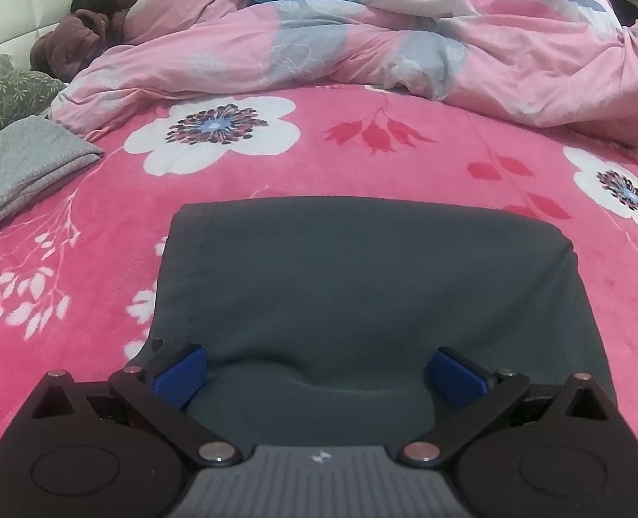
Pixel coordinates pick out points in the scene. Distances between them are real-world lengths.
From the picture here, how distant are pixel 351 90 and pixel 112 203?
1.384ft

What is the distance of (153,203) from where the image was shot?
26.7cm

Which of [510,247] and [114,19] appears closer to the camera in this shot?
[510,247]

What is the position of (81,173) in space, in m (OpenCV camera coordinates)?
(-0.271, -0.099, 0.319)

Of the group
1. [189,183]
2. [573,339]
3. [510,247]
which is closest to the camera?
[573,339]

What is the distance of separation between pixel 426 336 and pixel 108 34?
0.897 m

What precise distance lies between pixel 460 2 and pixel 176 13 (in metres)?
0.604

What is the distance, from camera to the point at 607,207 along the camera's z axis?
0.317 metres

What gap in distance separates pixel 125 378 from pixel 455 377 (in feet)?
0.355

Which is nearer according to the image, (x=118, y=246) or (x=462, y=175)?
(x=118, y=246)

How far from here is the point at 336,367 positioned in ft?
0.437

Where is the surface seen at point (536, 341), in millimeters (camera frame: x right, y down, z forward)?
(114, 42, 151)

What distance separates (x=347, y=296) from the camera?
0.493ft

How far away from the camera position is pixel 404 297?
15.5 cm

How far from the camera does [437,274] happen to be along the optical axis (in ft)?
0.548

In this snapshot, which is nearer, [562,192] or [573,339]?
[573,339]

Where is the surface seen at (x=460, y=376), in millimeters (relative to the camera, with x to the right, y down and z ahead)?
(49, 40, 108)

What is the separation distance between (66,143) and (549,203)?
0.565 meters

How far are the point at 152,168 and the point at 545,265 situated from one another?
1.158 feet

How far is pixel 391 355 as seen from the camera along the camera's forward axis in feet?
0.450

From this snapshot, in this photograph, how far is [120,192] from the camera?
284 millimetres

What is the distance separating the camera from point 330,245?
175 mm

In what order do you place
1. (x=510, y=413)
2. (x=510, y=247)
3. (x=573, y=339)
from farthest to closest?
1. (x=510, y=247)
2. (x=573, y=339)
3. (x=510, y=413)
